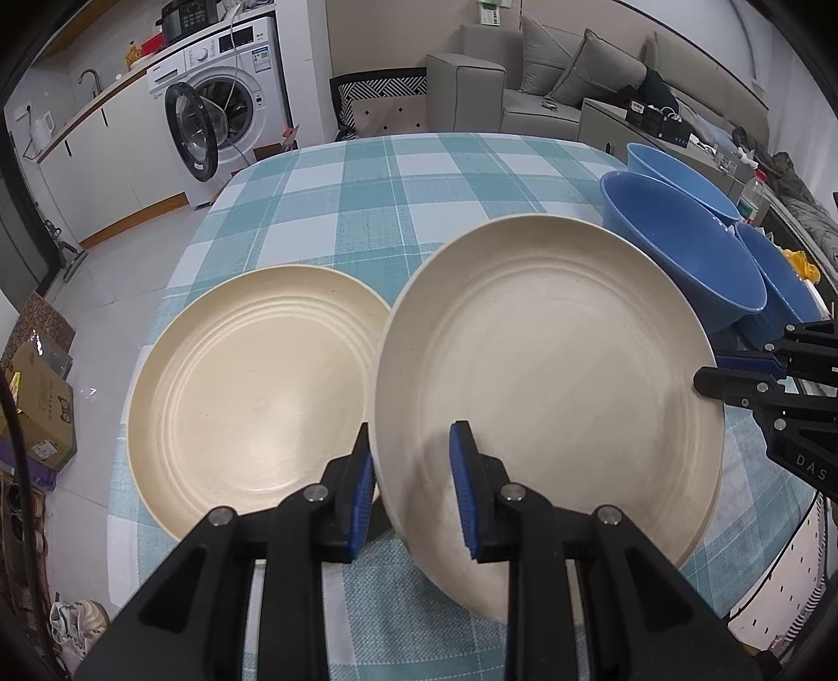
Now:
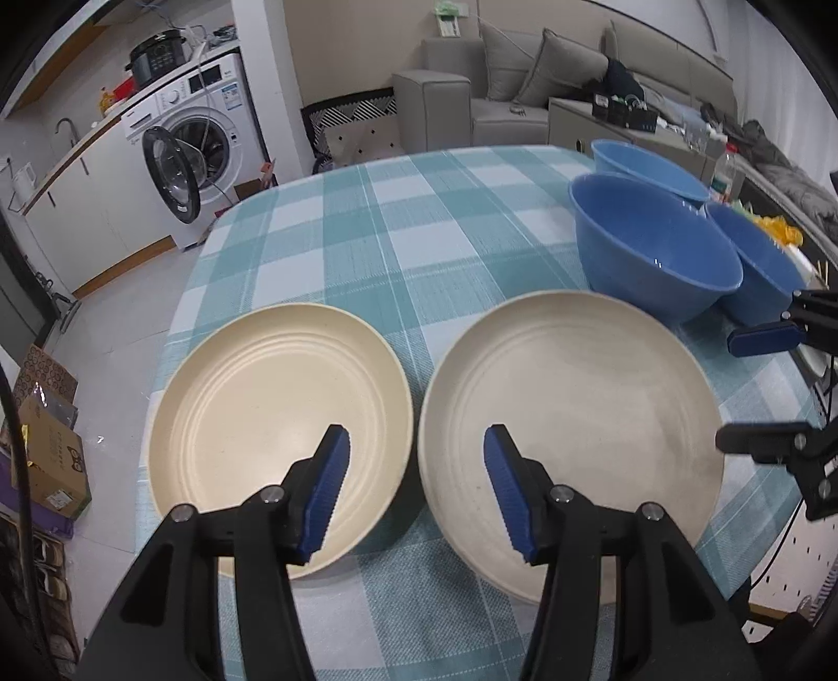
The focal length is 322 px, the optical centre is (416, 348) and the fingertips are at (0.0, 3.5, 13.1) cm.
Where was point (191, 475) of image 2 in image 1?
[171, 437]
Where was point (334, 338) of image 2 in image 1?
[340, 305]
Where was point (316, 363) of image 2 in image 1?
[318, 331]
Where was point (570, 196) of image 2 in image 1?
[602, 190]
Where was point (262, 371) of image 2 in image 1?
[259, 333]
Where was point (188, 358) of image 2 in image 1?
[183, 312]
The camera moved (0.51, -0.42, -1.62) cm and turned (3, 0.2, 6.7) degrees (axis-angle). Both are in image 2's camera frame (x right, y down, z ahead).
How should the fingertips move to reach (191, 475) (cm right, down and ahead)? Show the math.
In image 1: (171, 437)
Lens distortion: large, but it mostly cancels out here
Corrected for the turn = (171, 437) rotated by (-3, -0.2, -6.7) degrees = (178, 485)
Disparity in x = 178 - 191 = -13 px
Pixels from centre = 178 - 416 = -238 px
Depth = (focal length * move right - pixels from centre * move ahead) / disparity = (322 * 0.51 - (-238) * (-1.62)) / (-13) = (164.22 - 385.56) / (-13) = -221.34 / (-13) = 17.0 cm
Right of the camera ~ -15.6 cm
Down from the camera ~ 8.8 cm
From the fingertips = (right, down, depth) - fingertips = (-15.6, 8.8, 17.0) - (0.0, 3.5, 13.1) = (-15.6, 5.3, 3.9) cm
If I closed now, would that point be between the fingertips? no
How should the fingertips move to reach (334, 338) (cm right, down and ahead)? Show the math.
In image 1: (340, 305)
Lens distortion: small
Corrected for the turn = (340, 305) rotated by (-3, -0.2, -6.7) degrees = (336, 331)
Disparity in y = 331 - 338 = -7 px, too small to triangulate
Estimated depth ~ 23.1 cm
Right of the camera = (x - centre x) * depth / focal length = (334 - 416) * 23.1 / 322 = -5.9 cm
Down from the camera = (y - centre y) * depth / focal length = (338 - 348) * 23.1 / 322 = -0.7 cm
From the fingertips = (right, down, depth) - fingertips = (-5.9, -0.7, 23.1) - (0.0, 3.5, 13.1) = (-5.9, -4.2, 10.0) cm
If I closed now, would that point be between the fingertips? no
